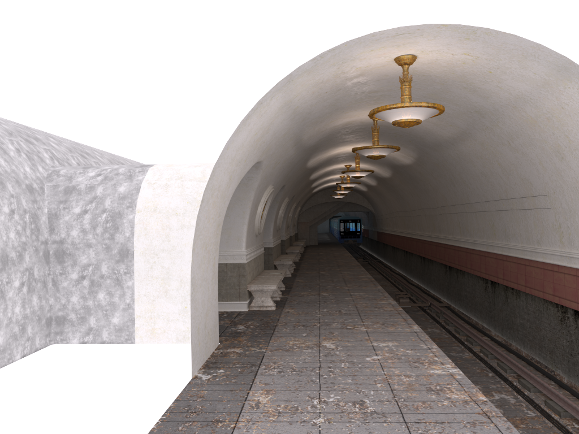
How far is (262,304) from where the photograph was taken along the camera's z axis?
33.6ft

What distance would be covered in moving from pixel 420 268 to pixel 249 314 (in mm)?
12766

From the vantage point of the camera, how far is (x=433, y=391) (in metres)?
5.24

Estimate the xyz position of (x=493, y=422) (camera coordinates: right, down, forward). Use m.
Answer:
(1.79, 1.81, 4.42)

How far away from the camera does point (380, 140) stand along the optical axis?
45.5 feet

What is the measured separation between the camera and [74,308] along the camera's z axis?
24.9ft

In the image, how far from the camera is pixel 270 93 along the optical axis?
19.4 feet

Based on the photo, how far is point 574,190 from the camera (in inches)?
302

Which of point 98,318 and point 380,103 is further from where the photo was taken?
point 380,103

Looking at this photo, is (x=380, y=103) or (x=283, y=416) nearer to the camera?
(x=283, y=416)

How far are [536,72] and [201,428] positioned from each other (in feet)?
18.5

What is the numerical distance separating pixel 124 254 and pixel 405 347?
14.2 ft

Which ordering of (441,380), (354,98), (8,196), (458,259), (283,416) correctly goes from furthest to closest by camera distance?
(458,259) → (354,98) → (8,196) → (441,380) → (283,416)

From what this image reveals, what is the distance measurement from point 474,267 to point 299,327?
6.74 metres

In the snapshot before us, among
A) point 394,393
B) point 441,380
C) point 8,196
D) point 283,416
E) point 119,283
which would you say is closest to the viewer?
point 283,416

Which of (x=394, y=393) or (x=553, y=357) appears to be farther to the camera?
(x=553, y=357)

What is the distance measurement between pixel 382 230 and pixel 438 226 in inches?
597

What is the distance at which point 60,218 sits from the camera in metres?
7.69

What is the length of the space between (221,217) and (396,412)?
3768mm

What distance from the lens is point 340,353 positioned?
22.3 feet

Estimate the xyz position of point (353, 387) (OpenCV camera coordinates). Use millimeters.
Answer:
(684, 1838, 5388)

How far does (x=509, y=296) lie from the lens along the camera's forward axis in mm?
11152

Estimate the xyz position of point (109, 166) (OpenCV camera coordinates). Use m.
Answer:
(-3.06, -0.85, 8.55)
